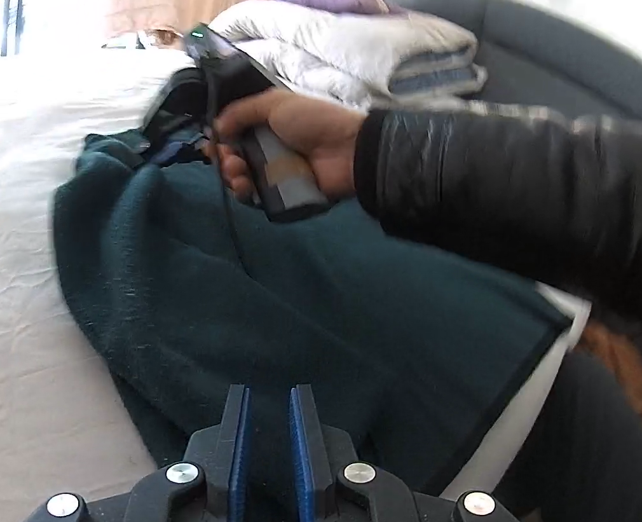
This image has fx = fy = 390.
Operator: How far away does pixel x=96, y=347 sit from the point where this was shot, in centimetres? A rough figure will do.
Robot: 20 centimetres
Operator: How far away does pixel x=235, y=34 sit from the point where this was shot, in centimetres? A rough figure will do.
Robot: 134 centimetres
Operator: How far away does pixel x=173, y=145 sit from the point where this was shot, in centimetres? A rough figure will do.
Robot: 31 centimetres
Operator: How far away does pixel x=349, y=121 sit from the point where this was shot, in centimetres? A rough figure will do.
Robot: 23 centimetres
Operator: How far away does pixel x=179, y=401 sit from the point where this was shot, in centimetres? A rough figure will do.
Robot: 18 centimetres
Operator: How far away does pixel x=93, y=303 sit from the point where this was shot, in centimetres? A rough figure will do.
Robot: 22 centimetres
